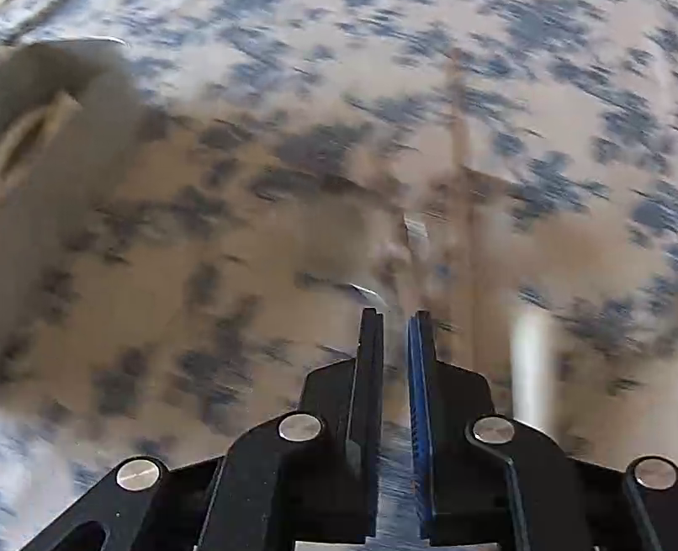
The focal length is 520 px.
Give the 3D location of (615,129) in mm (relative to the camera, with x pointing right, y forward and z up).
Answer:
(148, 242, 76)

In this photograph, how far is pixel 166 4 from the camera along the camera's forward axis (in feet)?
1.29

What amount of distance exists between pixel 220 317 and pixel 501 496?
162 mm

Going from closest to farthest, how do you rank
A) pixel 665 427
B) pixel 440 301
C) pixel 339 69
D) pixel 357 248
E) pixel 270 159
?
pixel 665 427, pixel 440 301, pixel 357 248, pixel 270 159, pixel 339 69

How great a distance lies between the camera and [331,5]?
1.141ft

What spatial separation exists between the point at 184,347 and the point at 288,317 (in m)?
0.05

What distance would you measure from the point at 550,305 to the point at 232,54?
0.26 m

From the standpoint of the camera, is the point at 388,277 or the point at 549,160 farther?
the point at 549,160

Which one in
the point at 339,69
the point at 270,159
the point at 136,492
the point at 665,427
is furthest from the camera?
the point at 339,69

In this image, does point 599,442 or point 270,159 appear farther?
point 270,159

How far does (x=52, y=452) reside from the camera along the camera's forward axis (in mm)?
189

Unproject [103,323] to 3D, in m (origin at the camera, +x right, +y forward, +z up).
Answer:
(-0.109, 0.221, -0.025)

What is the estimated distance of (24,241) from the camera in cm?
21.9

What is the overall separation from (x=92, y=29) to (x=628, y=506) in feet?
1.62

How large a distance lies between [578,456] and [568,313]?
0.06 metres

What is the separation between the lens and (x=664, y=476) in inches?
2.60

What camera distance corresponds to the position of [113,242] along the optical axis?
9.74 inches

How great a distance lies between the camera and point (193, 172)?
266 millimetres

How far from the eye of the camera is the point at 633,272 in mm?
196

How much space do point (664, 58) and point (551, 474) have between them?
1.048 ft

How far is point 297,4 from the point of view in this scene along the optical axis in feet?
1.17

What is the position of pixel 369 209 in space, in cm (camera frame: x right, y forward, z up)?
(1.4, 23.5, 3.0)

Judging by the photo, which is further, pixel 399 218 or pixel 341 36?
pixel 341 36
